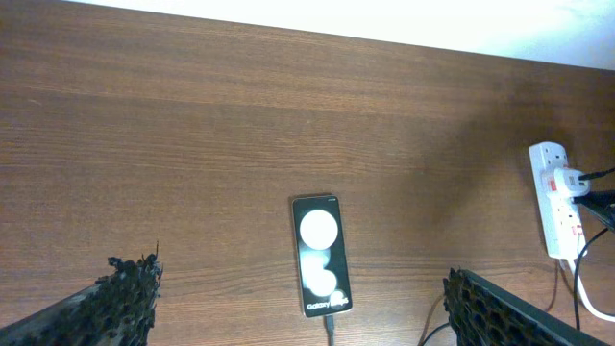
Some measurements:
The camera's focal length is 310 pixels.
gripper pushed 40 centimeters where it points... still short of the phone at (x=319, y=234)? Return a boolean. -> False
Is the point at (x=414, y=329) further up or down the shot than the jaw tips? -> Down.
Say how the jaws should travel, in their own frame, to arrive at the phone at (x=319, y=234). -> 1.7 centimeters to the right / 20.9 centimeters down / 30.0 centimeters forward.
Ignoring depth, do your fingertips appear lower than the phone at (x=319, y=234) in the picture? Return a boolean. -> True.
